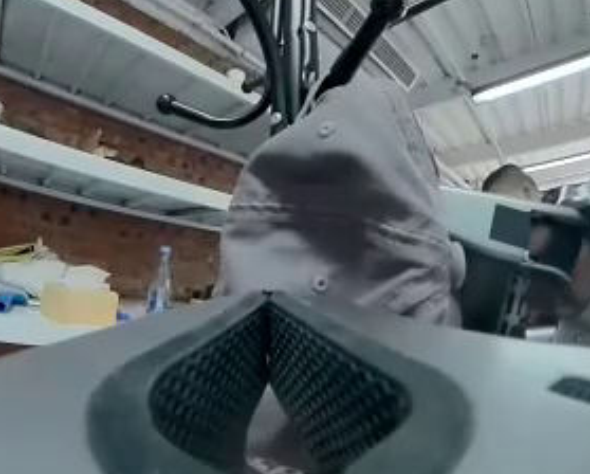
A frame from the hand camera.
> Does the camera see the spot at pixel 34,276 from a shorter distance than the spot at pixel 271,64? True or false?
False
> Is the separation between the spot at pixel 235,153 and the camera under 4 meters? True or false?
True
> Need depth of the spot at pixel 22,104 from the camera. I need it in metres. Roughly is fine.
1.0 meters
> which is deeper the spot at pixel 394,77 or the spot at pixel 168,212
The spot at pixel 394,77
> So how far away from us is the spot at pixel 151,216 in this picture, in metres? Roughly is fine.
1.4 meters
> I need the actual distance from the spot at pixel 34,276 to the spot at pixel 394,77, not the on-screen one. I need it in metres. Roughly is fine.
2.4 meters
